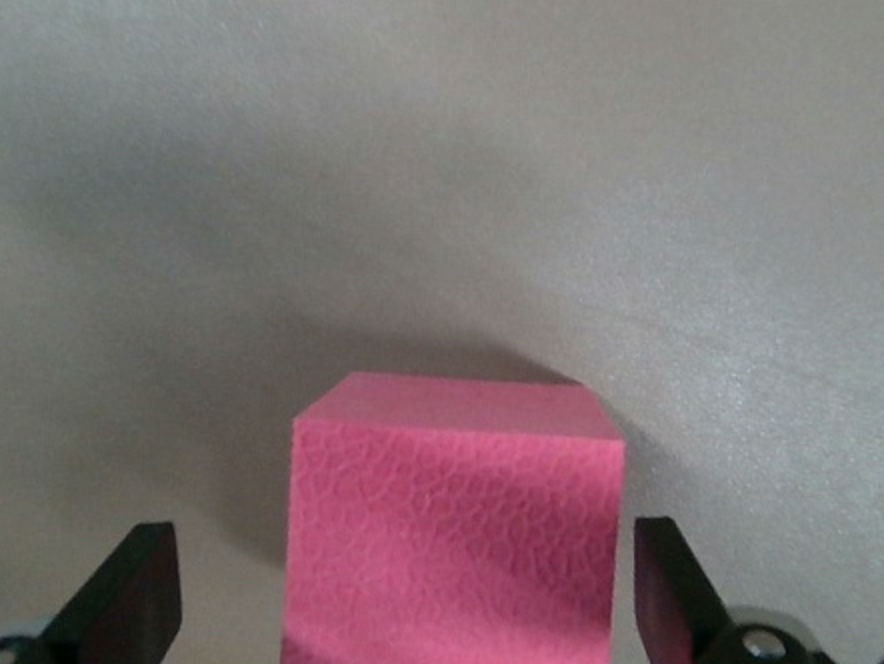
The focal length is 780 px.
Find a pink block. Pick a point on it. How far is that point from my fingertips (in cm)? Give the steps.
Where the fingertips would meet: pixel (407, 529), depth ≈ 16.4 cm
Pink block: pixel (457, 503), depth ≈ 13.5 cm
Forward = object depth - fingertip depth = 13.5 - 16.4 = -2.9 cm
Right of the fingertips ≈ 1.0 cm
Down from the fingertips ≈ -1.5 cm
Straight-line distance = √(forward² + right² + down²) = √((-2.9)² + 1.0² + (-1.5)²) = 3.4 cm
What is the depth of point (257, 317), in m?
0.20
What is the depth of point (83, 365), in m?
0.20
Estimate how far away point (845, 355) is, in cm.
19.0
